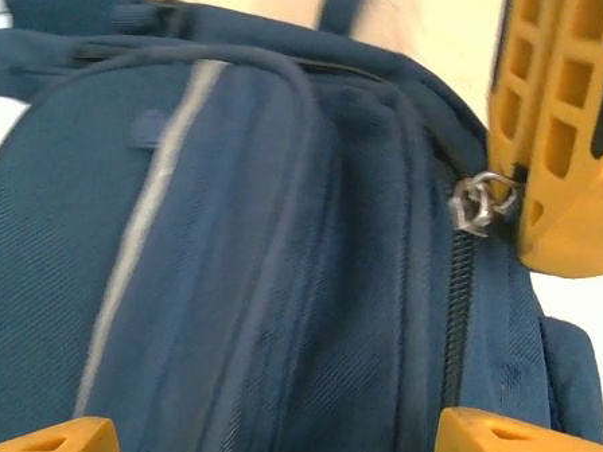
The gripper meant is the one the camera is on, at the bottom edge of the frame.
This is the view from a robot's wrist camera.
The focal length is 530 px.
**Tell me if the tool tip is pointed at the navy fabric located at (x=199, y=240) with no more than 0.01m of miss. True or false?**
false

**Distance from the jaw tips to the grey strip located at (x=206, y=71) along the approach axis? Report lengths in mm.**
112mm

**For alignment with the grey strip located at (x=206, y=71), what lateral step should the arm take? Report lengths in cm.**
2.2cm left

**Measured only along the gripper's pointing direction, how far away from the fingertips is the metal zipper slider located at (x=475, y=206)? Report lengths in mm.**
40mm

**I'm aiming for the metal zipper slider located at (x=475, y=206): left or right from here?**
right

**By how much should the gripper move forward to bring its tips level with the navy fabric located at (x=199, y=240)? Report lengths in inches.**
2.4in

